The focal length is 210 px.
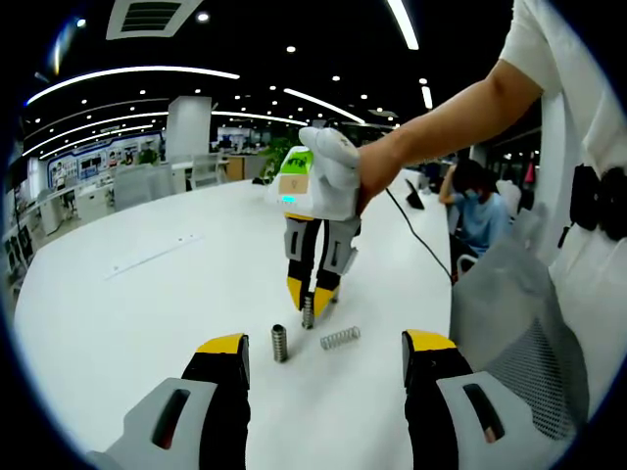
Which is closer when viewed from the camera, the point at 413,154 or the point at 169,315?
the point at 413,154

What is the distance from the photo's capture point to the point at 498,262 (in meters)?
0.273

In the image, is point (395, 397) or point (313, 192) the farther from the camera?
point (395, 397)

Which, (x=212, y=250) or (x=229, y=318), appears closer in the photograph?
(x=229, y=318)

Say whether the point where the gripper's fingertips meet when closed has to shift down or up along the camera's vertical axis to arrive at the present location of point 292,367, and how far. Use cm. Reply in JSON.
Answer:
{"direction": "down", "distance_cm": 9.2}

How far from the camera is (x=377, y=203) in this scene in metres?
0.957

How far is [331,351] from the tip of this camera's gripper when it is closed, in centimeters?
14.5

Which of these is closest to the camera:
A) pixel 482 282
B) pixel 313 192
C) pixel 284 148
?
pixel 313 192

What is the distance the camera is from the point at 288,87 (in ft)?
13.967

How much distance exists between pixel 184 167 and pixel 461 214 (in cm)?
313.0

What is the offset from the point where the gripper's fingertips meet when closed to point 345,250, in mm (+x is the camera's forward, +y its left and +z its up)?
(99, -22, 47)

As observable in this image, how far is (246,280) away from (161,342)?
18.9 centimetres

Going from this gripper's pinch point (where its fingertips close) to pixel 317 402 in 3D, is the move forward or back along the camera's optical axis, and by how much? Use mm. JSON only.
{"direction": "forward", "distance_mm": 51}

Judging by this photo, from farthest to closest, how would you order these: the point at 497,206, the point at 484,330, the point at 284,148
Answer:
the point at 497,206, the point at 284,148, the point at 484,330

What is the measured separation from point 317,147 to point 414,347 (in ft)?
0.457

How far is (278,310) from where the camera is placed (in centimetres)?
29.2

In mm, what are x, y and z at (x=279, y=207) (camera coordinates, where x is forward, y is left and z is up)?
(160, 33, 25)

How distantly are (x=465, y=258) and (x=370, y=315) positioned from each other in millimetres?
921

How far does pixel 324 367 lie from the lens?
0.211 m

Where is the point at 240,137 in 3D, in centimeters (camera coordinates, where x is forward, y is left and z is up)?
(552.3, 249.3, 313.0)

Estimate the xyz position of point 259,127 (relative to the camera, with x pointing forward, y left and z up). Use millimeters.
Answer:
(5551, 1916, 3430)

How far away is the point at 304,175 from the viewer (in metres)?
0.152

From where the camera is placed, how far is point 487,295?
26.2 cm

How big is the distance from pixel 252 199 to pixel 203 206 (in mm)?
215

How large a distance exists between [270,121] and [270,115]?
8.92 inches

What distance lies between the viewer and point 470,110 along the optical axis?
16.9cm

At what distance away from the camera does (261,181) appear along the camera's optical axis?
45.23 inches
